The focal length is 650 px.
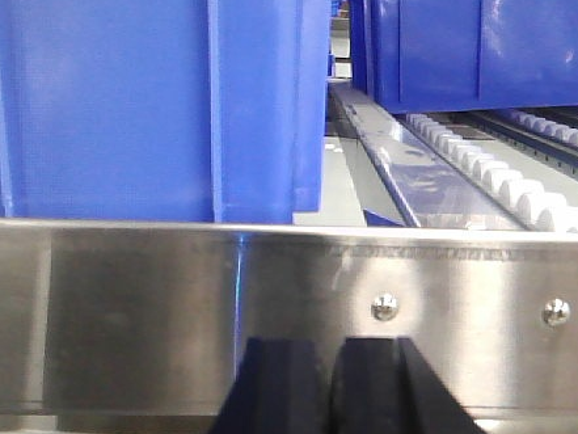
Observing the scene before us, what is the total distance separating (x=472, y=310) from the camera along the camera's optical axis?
22.3 centimetres

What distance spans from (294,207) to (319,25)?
0.07m

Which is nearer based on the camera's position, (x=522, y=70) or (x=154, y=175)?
(x=154, y=175)

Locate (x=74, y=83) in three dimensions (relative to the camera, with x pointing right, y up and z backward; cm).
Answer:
(-7.4, 4.6, -22.8)

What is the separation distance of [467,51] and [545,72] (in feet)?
0.34

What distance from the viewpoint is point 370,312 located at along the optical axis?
224 millimetres

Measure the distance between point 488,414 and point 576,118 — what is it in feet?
2.16

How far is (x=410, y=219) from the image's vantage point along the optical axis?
259 millimetres

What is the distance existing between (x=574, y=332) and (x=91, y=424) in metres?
0.17

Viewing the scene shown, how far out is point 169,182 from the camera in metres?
0.24

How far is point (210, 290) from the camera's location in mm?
224

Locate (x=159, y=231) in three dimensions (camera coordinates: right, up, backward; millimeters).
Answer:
(-44, -5, -223)

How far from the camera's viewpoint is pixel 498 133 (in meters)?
0.79

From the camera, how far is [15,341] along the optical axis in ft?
0.74

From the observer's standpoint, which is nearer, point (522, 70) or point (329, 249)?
point (329, 249)

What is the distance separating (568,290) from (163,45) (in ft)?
0.53

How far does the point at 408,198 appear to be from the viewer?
290 mm

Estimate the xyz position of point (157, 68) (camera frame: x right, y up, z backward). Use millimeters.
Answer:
(-45, 51, -226)

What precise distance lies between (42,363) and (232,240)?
77 millimetres

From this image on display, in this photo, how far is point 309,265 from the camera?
220mm

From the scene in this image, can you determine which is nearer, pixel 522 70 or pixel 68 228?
pixel 68 228
